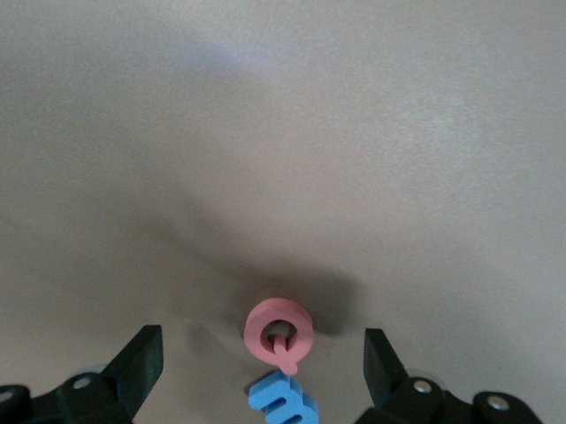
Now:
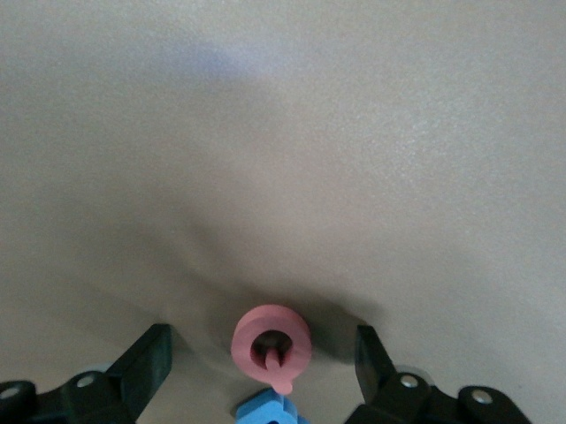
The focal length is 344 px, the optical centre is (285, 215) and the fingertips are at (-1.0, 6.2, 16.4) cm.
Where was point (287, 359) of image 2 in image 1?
[292, 344]
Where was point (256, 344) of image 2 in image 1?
[264, 332]
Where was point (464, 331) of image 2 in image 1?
[464, 318]
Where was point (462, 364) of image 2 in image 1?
[460, 348]
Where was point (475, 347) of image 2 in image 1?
[473, 333]
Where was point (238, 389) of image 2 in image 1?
[249, 370]
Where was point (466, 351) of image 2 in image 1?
[464, 336]
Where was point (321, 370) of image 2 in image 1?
[323, 353]
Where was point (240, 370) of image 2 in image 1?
[250, 353]
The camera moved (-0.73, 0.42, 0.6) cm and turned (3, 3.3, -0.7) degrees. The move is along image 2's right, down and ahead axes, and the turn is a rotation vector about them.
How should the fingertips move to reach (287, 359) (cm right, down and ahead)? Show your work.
In image 1: (292, 344)
Lens distortion: small
Without the rotation = (292, 344) rotated by (-3, -3.3, 0.7) degrees = (270, 365)
Shift in x = 270 - 287 = -17 px
Pixels from centre = 270 - 285 = -15 px
Depth = (focal length × move right - pixels from centre × move ahead) / shift = (344 × (-0.73) - (-15) × 0.6) / (-17) = (-251.12 - (-9)) / (-17) = -242.12 / (-17) = 14.2 cm
Right of the camera = (x - centre x) × depth / focal length = (287 - 285) × 14.2 / 344 = 0.1 cm
Down from the camera = (y - centre y) × depth / focal length = (359 - 215) × 14.2 / 344 = 5.9 cm
From the fingertips = (right, down, depth) - fingertips = (0.1, 5.9, 14.2) - (-1.0, 6.2, 16.4) = (1.1, -0.3, -2.2) cm
Between the fingers? yes
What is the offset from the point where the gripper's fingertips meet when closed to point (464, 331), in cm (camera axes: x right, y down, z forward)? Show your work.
In image 1: (464, 318)
Lens distortion: small
Without the rotation = (464, 318) rotated by (-3, -3.3, 0.7) degrees = (441, 337)
Shift in x = 441 - 464 = -23 px
Pixels from centre = 441 - 285 = 156 px
Depth = (focal length × move right - pixels from centre × move ahead) / shift = (344 × (-0.73) - 156 × 0.6) / (-23) = (-251.12 - 93.6) / (-23) = -344.72 / (-23) = 15.0 cm
Right of the camera = (x - centre x) × depth / focal length = (464 - 285) × 15.0 / 344 = 7.8 cm
Down from the camera = (y - centre y) × depth / focal length = (331 - 215) × 15.0 / 344 = 5.1 cm
From the fingertips = (right, down, depth) - fingertips = (7.8, 5.1, 15.0) - (-1.0, 6.2, 16.4) = (8.8, -1.1, -1.4) cm
Between the fingers? no
